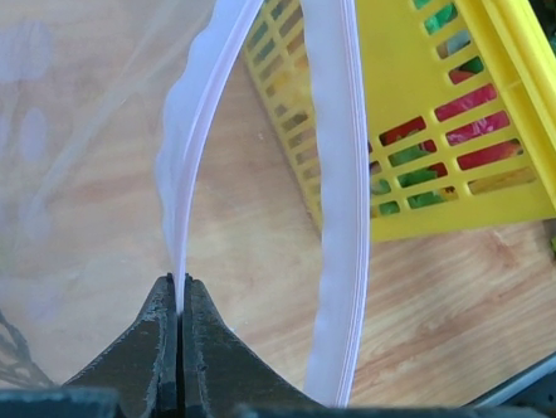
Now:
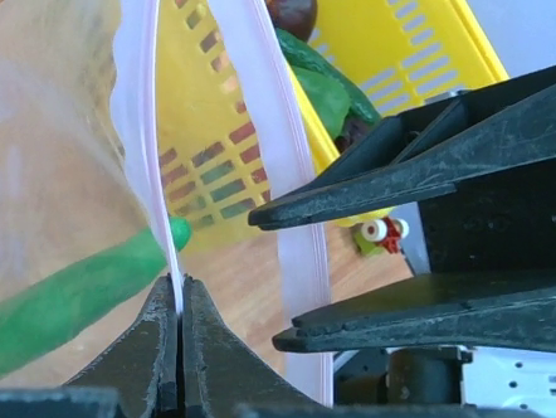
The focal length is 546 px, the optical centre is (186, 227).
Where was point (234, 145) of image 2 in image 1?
[439, 123]
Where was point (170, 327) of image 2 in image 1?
on the gripper
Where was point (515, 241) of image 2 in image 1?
out of view
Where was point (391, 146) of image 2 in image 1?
moved
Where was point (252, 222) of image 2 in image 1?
moved
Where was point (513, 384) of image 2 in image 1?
out of view
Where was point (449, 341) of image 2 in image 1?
moved
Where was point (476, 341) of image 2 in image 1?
moved
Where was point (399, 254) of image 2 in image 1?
out of view
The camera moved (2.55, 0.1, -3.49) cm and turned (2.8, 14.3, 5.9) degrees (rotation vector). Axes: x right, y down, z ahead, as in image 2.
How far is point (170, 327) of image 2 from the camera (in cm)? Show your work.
Same point in image 1: it moves with the camera, so can't triangulate
Estimated depth ≈ 11.0 cm
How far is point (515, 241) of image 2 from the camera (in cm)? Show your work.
Same point in image 1: out of view, so can't triangulate
Estimated depth ≈ 16.0 cm
